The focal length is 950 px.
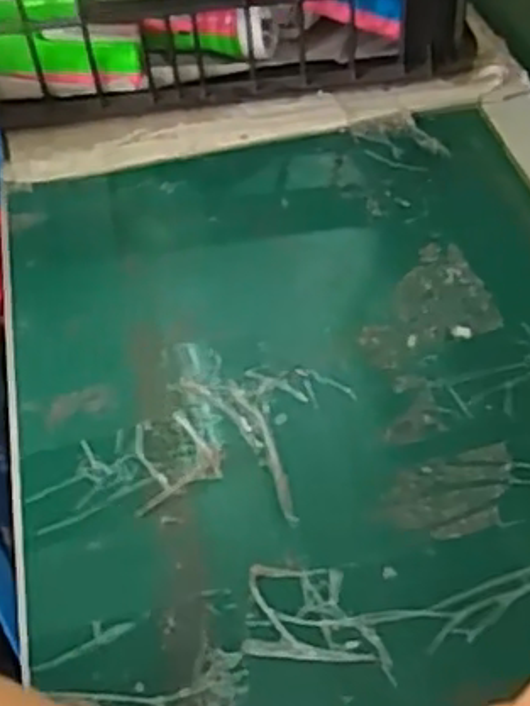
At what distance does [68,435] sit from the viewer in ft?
1.46

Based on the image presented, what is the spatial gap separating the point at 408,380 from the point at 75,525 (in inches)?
6.48

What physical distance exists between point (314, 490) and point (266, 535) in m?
0.03

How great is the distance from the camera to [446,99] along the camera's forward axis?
0.59 m

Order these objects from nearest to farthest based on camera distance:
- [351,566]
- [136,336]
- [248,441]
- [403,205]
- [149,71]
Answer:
[351,566] < [248,441] < [136,336] < [403,205] < [149,71]

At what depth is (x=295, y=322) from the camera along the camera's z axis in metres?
0.48

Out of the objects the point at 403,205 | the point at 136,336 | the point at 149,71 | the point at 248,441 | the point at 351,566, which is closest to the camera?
the point at 351,566

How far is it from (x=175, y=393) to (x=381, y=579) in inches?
5.31

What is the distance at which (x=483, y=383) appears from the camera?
446 millimetres

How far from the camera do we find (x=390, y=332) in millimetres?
471

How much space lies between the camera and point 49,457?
0.44 metres

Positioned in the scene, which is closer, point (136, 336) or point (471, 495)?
point (471, 495)

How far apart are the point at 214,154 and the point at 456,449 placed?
249 mm

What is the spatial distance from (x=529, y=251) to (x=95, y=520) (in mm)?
262

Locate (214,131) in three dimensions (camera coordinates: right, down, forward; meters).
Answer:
(-0.031, -0.138, 0.586)

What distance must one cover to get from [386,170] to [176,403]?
0.665ft

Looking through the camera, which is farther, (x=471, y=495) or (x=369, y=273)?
(x=369, y=273)

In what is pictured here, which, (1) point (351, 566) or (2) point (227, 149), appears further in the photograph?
(2) point (227, 149)

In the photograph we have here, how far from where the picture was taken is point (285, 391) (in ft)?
1.49

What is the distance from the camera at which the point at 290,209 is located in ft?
1.76

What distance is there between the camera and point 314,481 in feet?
1.38

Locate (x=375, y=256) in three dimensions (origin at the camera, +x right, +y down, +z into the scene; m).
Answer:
(0.059, -0.052, 0.504)

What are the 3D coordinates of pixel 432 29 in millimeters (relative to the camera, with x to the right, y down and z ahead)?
(106, -204, 582)
